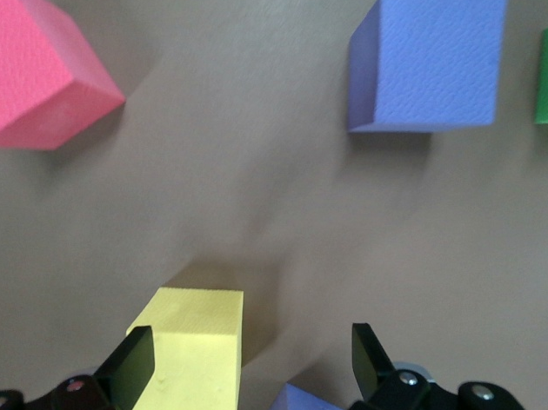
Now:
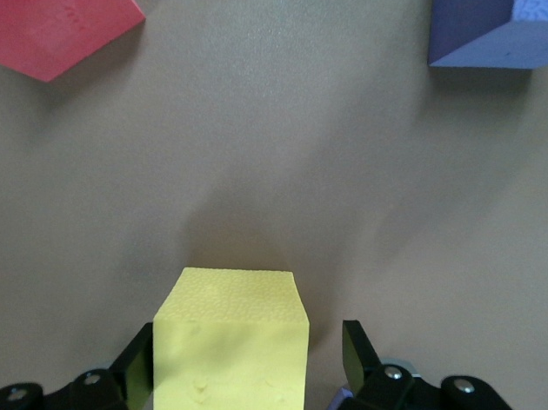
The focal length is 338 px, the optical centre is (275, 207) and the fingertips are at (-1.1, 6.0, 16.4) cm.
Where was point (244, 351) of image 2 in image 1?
[191, 354]
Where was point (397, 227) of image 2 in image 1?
[328, 251]
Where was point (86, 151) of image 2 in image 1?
[83, 200]
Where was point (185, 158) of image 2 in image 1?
[158, 204]
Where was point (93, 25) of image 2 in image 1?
[84, 114]
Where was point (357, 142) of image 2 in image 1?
[293, 190]
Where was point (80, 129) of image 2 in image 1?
[78, 184]
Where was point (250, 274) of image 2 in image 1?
[209, 294]
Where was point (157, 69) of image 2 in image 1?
[136, 138]
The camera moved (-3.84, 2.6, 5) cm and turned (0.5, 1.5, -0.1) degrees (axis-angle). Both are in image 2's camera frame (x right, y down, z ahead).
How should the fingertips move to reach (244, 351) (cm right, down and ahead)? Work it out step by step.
In image 1: (191, 354)
Lens distortion: small
Without the rotation = (191, 354) rotated by (-0.5, -1.5, 0.1) degrees = (181, 358)
Shift in x = 181 − 244 = -63 px
Pixels from centre = 181 − 275 = -94 px
Depth = (focal length × move right − pixels from centre × move ahead) ÷ shift = (338 × (-3.84) − (-94) × 5) ÷ (-63) = (-1297.92 − (-470)) ÷ (-63) = -827.92 ÷ (-63) = 13.1 cm
Right of the camera = (x − centre x) × depth ÷ focal length = (244 − 275) × 13.1 ÷ 338 = -1.2 cm
Down from the camera = (y − centre y) × depth ÷ focal length = (351 − 207) × 13.1 ÷ 338 = 5.6 cm
From the fingertips = (right, down, depth) − fingertips = (-1.2, 5.6, 13.1) − (-1.1, 6.0, 16.4) = (-0.1, -0.4, -3.3) cm
Is that point where the fingertips would close? maybe
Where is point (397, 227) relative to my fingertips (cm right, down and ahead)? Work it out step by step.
In image 1: (328, 251)
Lens distortion: small
Without the rotation = (328, 251) rotated by (-0.5, -1.5, 0.1) degrees = (319, 254)
Shift in x = 319 − 397 = -78 px
Pixels from centre = 319 − 275 = 44 px
Depth = (focal length × move right − pixels from centre × move ahead) ÷ shift = (338 × (-3.84) − 44 × 5) ÷ (-78) = (-1297.92 − 220) ÷ (-78) = -1517.92 ÷ (-78) = 19.5 cm
Right of the camera = (x − centre x) × depth ÷ focal length = (397 − 275) × 19.5 ÷ 338 = 7.0 cm
Down from the camera = (y − centre y) × depth ÷ focal length = (227 − 207) × 19.5 ÷ 338 = 1.2 cm
From the fingertips = (right, down, depth) − fingertips = (7.0, 1.2, 19.5) − (-1.1, 6.0, 16.4) = (8.1, -4.8, 3.1) cm
Is that point where the fingertips would close? no
